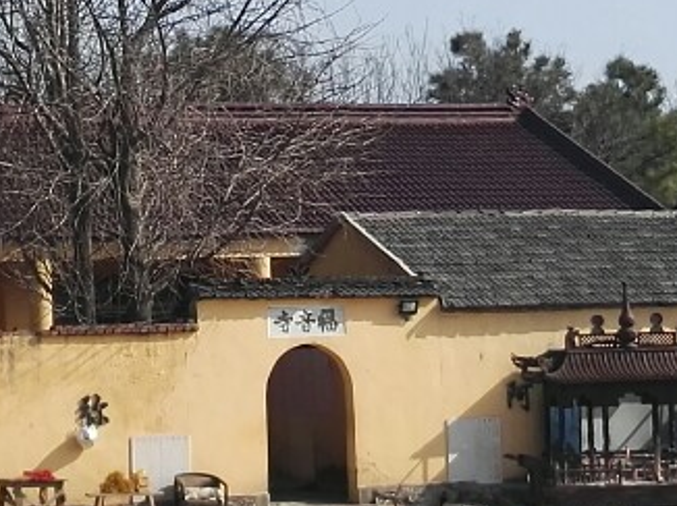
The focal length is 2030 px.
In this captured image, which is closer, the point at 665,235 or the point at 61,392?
the point at 61,392

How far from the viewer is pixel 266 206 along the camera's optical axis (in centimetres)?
2779

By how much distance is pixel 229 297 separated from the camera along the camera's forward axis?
24.2 m

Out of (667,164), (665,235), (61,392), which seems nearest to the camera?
(61,392)

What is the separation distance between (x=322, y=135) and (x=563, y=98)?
23.6 meters

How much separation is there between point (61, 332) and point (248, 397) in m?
2.44

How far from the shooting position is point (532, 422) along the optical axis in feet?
82.7

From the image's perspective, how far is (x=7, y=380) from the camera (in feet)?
76.2

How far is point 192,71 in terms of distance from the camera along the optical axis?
85.4 ft

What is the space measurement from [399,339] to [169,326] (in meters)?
2.95

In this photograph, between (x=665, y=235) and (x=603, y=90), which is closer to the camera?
(x=665, y=235)

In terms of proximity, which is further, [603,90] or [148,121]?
[603,90]

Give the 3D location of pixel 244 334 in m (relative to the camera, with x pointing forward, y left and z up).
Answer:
(24.36, 1.13, -0.99)

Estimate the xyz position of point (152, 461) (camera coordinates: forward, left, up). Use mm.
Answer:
(23757, 2181, -2452)

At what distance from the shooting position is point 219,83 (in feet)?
88.6

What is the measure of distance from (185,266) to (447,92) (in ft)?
91.5

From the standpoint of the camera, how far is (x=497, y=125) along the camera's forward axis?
117 ft

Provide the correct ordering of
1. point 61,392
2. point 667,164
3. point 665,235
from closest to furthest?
point 61,392 → point 665,235 → point 667,164

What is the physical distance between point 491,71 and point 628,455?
3518cm

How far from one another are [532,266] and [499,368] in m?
1.67

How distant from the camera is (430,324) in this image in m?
25.1

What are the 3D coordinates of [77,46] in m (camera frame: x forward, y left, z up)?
(26.14, 3.37, 2.67)

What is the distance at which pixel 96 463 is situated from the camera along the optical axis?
23.5 m
